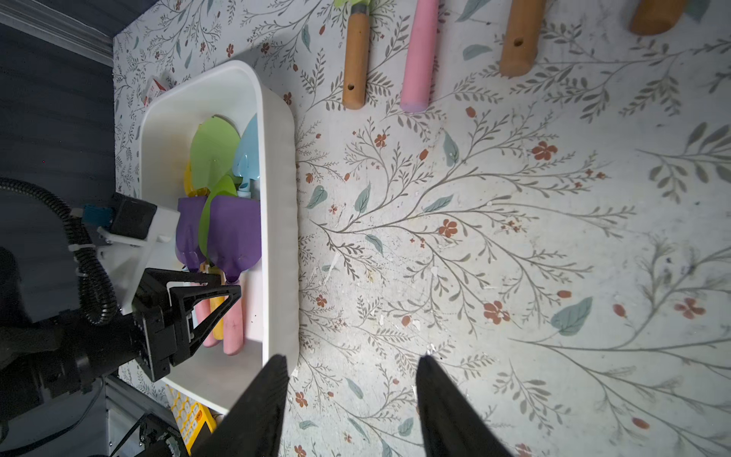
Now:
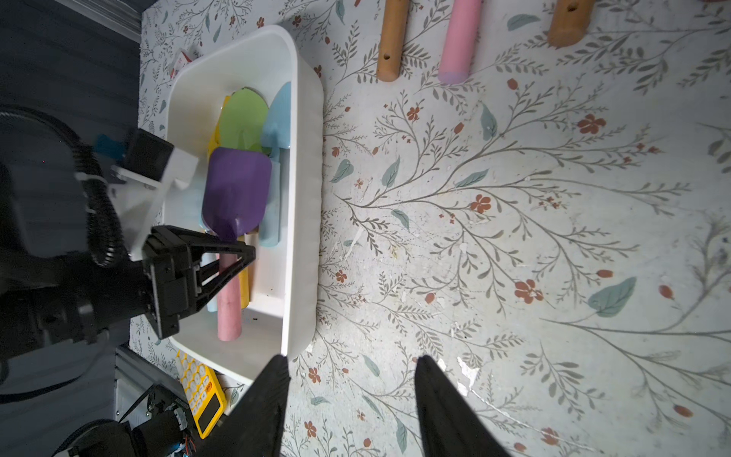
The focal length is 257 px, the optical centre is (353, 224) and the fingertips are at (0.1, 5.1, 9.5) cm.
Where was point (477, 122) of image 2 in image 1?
[440, 149]
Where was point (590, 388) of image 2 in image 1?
[557, 404]
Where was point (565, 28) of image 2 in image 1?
[514, 61]
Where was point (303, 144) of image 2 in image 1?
[273, 176]
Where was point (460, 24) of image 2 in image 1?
[418, 56]
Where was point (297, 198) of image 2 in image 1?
[270, 230]
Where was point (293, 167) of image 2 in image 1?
[264, 200]
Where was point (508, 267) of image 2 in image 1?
[476, 289]
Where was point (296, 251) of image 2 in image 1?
[273, 281]
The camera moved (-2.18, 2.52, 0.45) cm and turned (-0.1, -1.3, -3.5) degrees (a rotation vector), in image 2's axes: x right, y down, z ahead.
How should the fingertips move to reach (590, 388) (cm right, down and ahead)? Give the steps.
Match in image 1: (557, 404)
Lens distortion: small
With the camera's turn undone = (557, 404) rotated by (0.1, 1.3, 3.5) degrees = (555, 419)
Disparity in x = 555 - 590 = -35 px
Pixels from centre = 555 - 353 = 202 px
Depth = (focal length * move right - pixels from centre * move ahead) / disparity = (257 * (-2.18) - 202 * 0.45) / (-35) = (-560.26 - 90.9) / (-35) = -651.16 / (-35) = 18.6 cm
Right of the camera ≈ 17.2 cm
Down from the camera ≈ 11.1 cm
Offset = (right, down, depth) - fingertips = (17.2, 11.1, 18.6) - (0.1, 5.1, 9.5) = (17.1, 6.0, 9.1) cm
Between the fingers? no
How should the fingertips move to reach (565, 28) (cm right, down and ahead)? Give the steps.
Match in image 1: (514, 61)
Lens distortion: small
With the camera's turn undone = (514, 61) rotated by (0.1, 1.3, 3.5) degrees = (532, 68)
Disparity in y = 68 - 28 = 40 px
Pixels from centre = 68 - 224 = -156 px
Depth = (focal length * move down - pixels from centre * move ahead) / disparity = (257 * 2.52 - (-156) * 0.45) / 40 = (647.64 - (-70.2)) / 40 = 717.84 / 40 = 17.9 cm
Right of the camera ≈ 14.9 cm
Down from the camera ≈ -12.7 cm
Offset = (right, down, depth) - fingertips = (14.9, -12.7, 17.9) - (0.1, 5.1, 9.5) = (14.8, -17.8, 8.4) cm
Between the fingers? no
